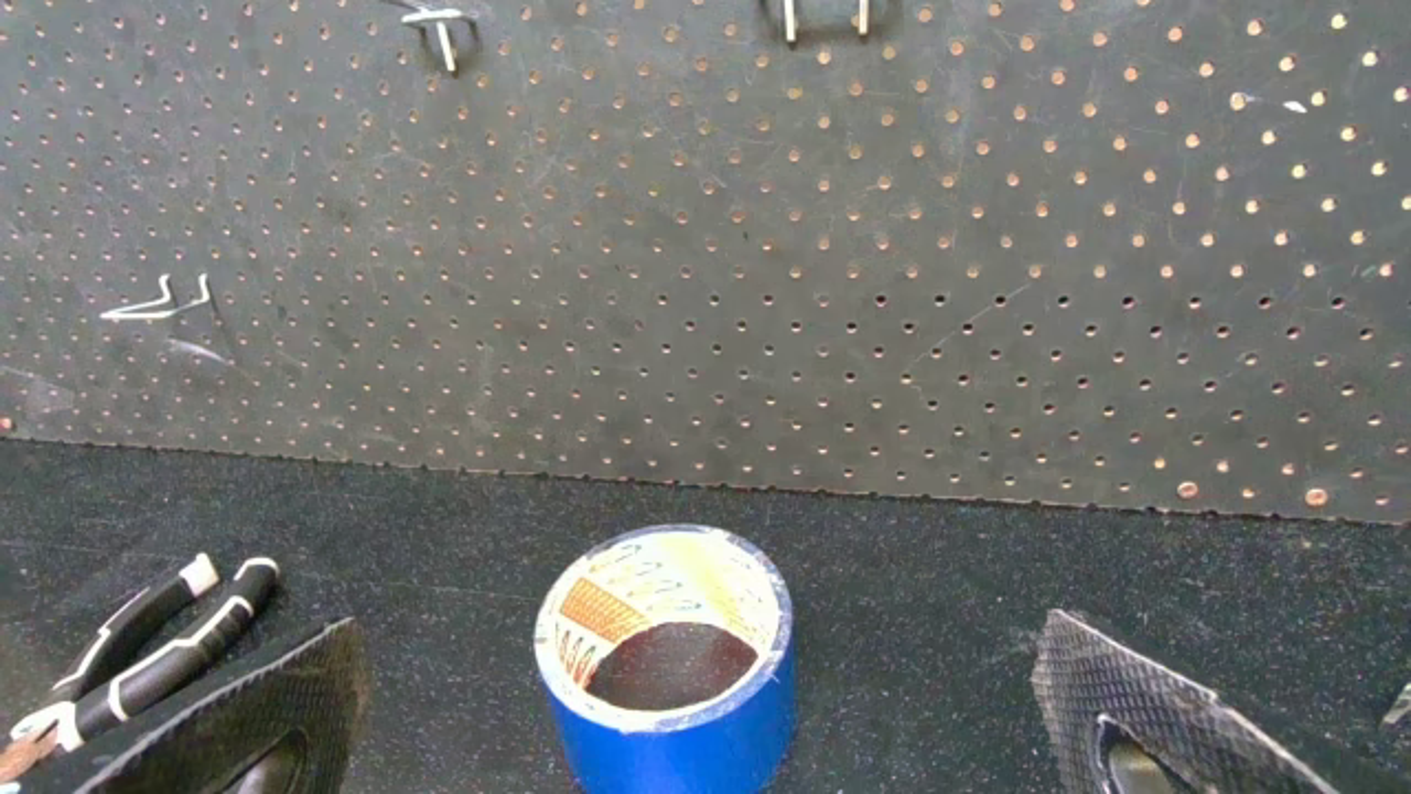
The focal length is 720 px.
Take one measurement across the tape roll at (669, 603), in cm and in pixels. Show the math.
Physical span ≈ 8.3 cm
Edges: (536, 659), (792, 659)
Apparent span = 792 − 536 = 256 px
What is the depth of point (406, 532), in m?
0.382
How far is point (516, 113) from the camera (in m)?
0.333
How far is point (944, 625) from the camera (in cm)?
29.8
